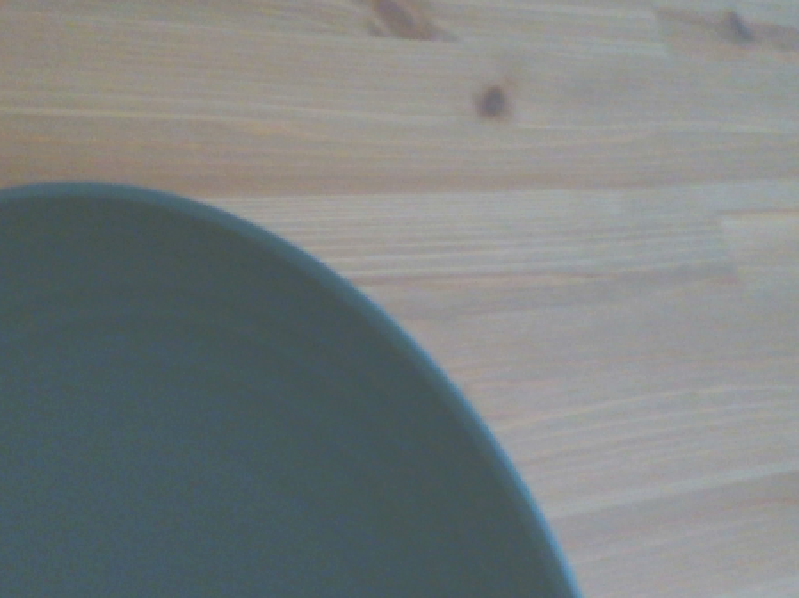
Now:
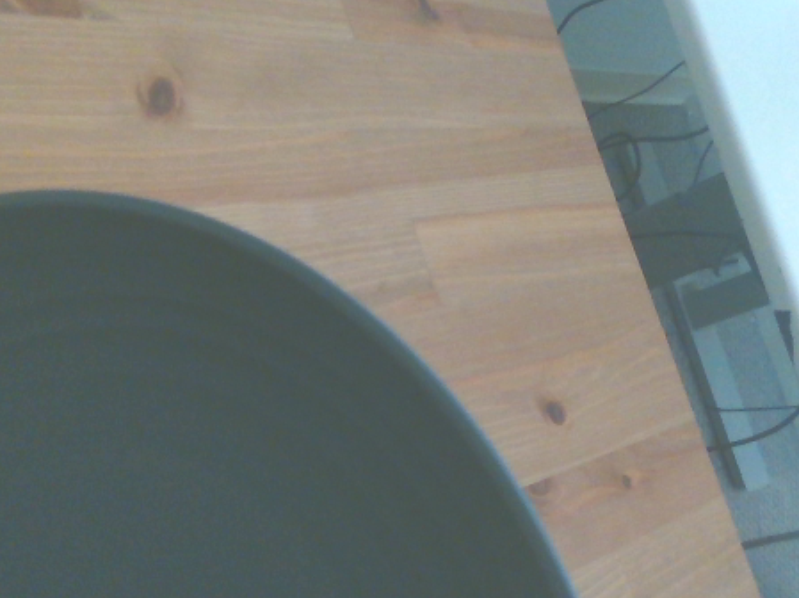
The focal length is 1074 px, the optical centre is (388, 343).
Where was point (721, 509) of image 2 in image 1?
out of view
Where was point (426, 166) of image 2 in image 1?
[731, 166]
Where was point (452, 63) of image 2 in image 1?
[763, 76]
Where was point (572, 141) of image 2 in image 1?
out of view
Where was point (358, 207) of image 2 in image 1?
[663, 198]
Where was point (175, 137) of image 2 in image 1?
[503, 134]
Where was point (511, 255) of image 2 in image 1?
out of view
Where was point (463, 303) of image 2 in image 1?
[764, 290]
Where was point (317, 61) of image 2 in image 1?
[631, 74]
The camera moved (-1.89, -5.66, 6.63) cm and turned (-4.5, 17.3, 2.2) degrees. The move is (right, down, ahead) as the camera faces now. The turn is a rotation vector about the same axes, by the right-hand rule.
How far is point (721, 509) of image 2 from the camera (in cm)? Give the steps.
Match in image 1: out of view, so can't triangulate
Estimated depth ≈ 60.2 cm
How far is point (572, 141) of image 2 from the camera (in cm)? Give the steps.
Match in image 1: out of view, so can't triangulate
Estimated depth ≈ 61.6 cm
